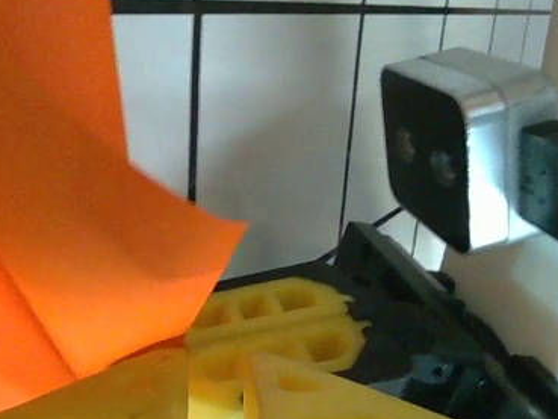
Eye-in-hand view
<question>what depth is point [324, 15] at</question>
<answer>0.208 m</answer>
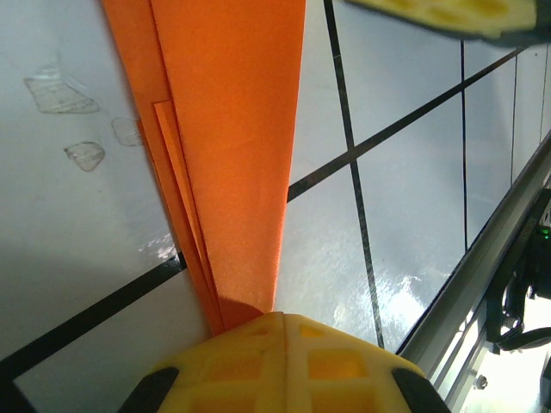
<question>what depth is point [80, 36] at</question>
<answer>0.054 m</answer>
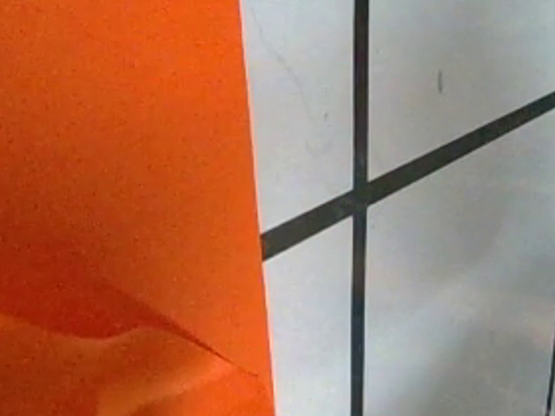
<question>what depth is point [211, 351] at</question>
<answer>0.095 m</answer>
